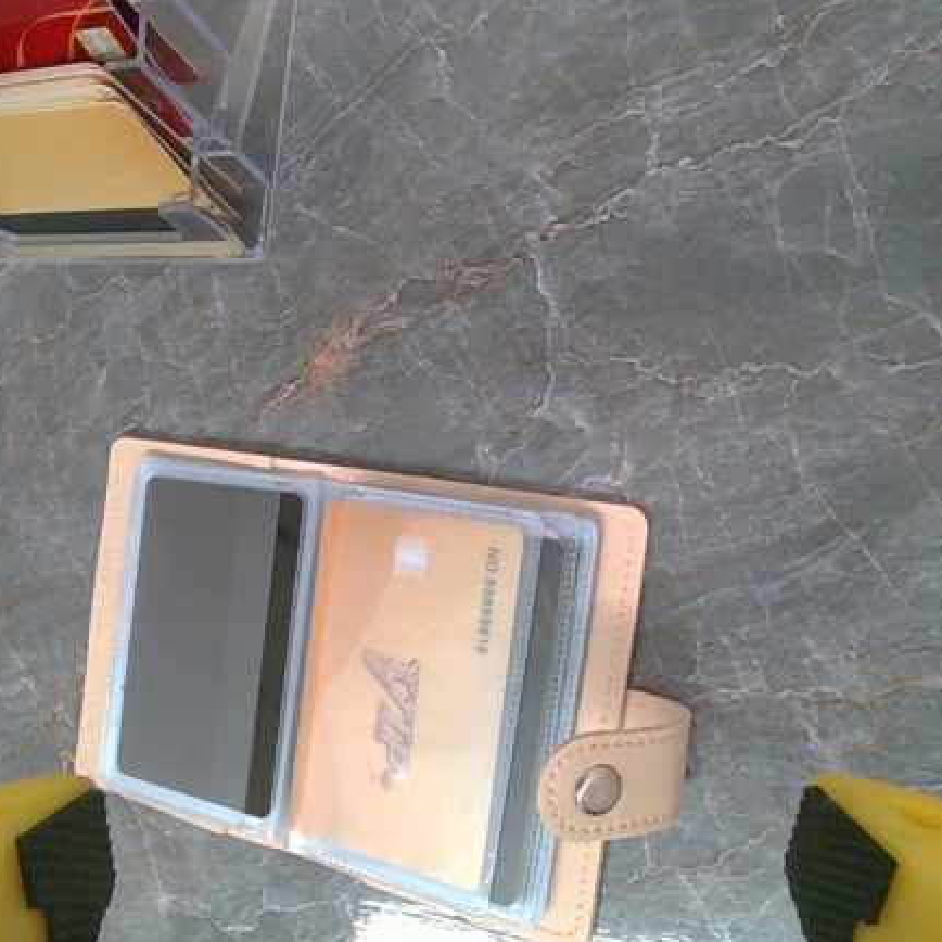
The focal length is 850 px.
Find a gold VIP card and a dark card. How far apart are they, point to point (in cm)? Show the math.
Gold VIP card: pixel (404, 699), depth ≈ 20.6 cm
Dark card: pixel (202, 634), depth ≈ 23.3 cm
Gap across the image ≈ 5.8 cm
Depth gap = 23.3 - 20.6 = 2.7 cm
Total distance = √(gap across the image² + depth gap²) = √(5.8² + 2.7²) = 6.4 cm
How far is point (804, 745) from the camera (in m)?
0.18
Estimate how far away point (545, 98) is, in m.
0.21
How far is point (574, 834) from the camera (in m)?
0.16
